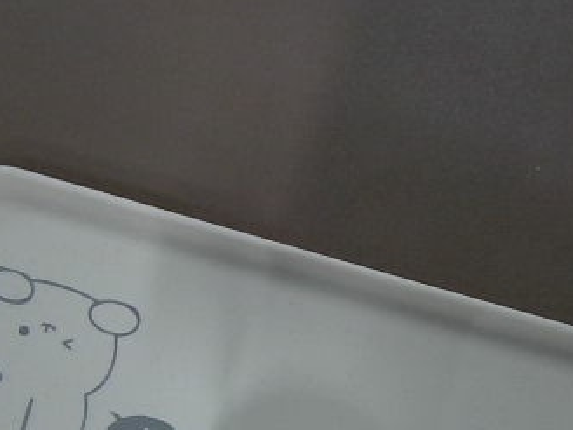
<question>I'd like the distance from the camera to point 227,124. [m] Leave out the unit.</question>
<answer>0.297</answer>
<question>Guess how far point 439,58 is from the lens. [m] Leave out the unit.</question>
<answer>0.292</answer>
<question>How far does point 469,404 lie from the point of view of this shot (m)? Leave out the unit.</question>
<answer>0.275</answer>
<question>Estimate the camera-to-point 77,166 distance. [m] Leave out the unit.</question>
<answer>0.300</answer>
